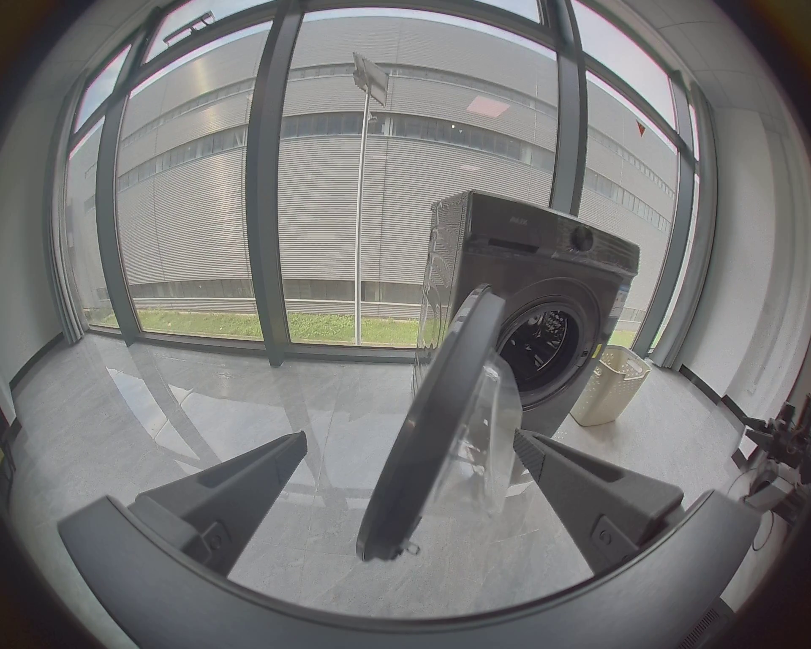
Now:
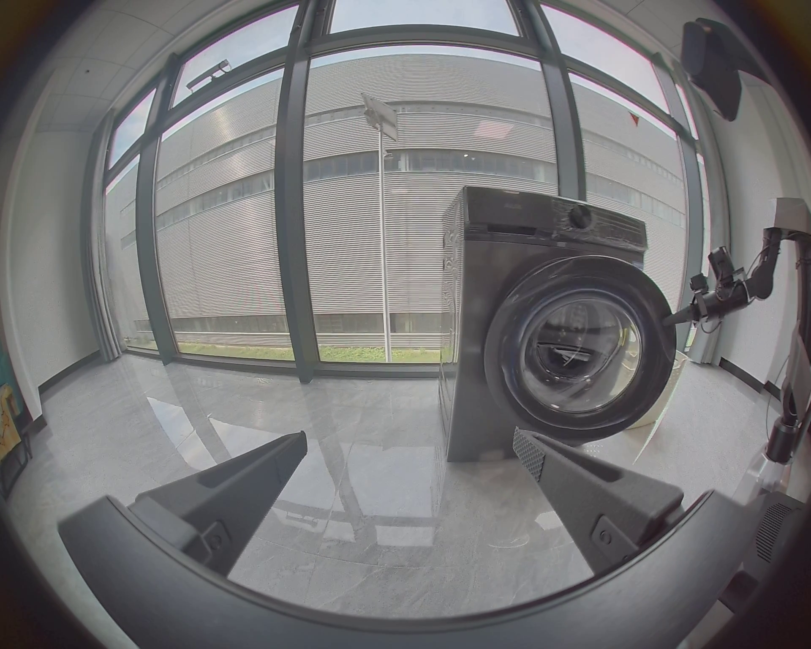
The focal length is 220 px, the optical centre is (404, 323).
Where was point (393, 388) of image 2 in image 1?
[366, 374]
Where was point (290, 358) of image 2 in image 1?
[259, 335]
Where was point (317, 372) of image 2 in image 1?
[287, 354]
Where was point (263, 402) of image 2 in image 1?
[233, 388]
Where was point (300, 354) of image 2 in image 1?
[270, 334]
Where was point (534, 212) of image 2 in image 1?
[539, 229]
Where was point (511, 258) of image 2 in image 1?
[507, 274]
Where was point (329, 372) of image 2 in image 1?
[300, 355]
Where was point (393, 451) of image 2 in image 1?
[368, 442]
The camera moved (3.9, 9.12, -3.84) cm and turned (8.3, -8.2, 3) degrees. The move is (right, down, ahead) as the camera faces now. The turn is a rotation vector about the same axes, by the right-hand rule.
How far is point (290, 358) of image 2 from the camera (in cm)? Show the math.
Match in image 1: (259, 335)
Lens distortion: too large to triangulate
Depth by eye ~ 131.5 cm
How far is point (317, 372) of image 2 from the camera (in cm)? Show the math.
Match in image 1: (287, 354)
Lens distortion: too large to triangulate
Depth by eye ~ 124.9 cm
